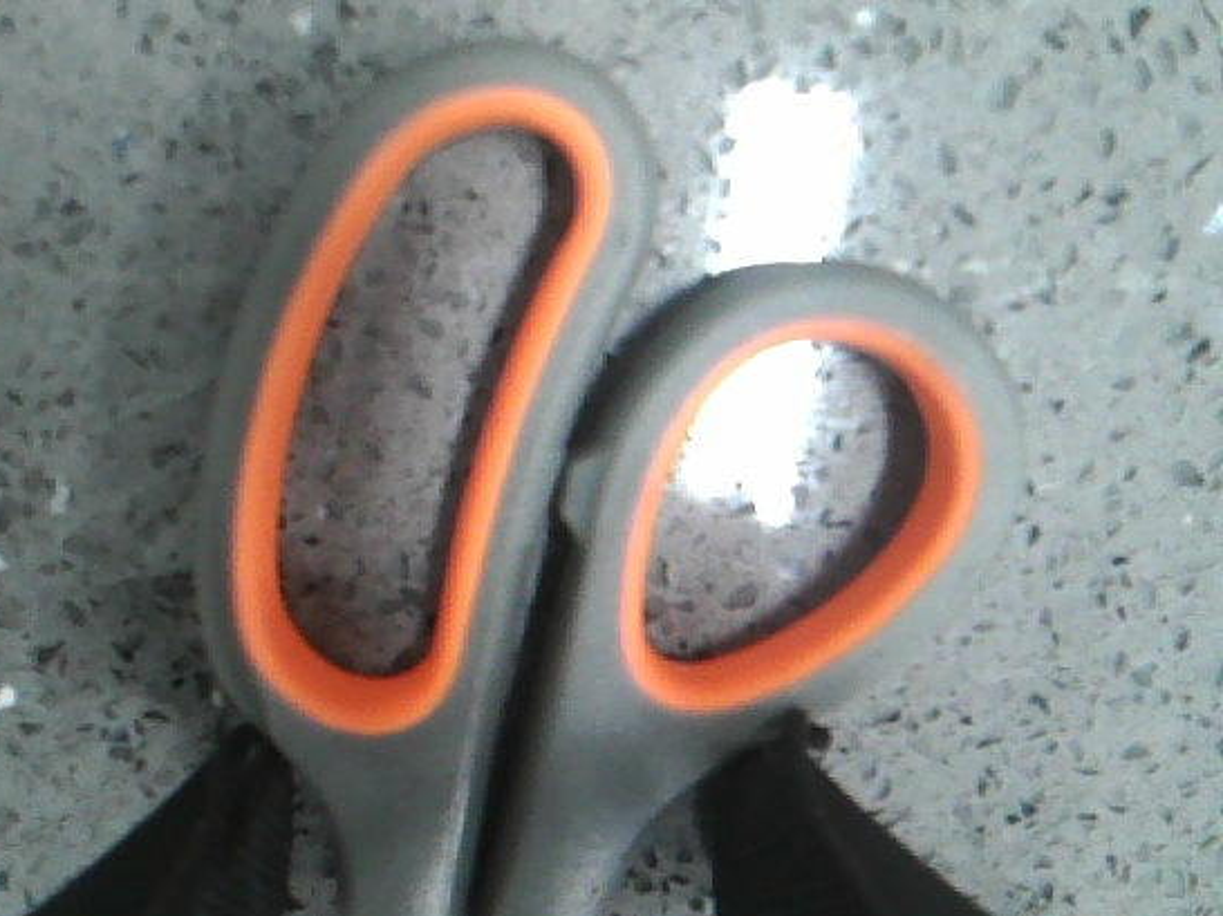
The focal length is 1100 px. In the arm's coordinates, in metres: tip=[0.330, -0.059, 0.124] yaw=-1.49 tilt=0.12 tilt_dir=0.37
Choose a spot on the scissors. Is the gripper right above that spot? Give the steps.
Scissors: at (484, 849)
Spot straight below the gripper: (504, 798)
Offset right in the picture: about -0.003 m
Offset up in the picture: about -0.007 m
Picture right, in the arm's axes = (cos(yaw), sin(yaw)) = (cos(-1.49), sin(-1.49)) = (0.081, -0.997)
Picture up, in the arm's axes = (-sin(yaw), cos(yaw)) = (0.997, 0.081)
Move = offset right * picture right + offset up * picture up = -0.003 * (0.081, -0.997) + (-0.007) * (0.997, 0.081) = (-0.007, 0.002) m
New position = tip + move = (0.330, -0.059) + (-0.007, 0.002) = (0.323, -0.057) m
Distance to move = sqrt((-0.007)^2 + 0.002^2) = 0.007 m
Lined up (within 0.02 m)? 0.007 < 0.02, so yes
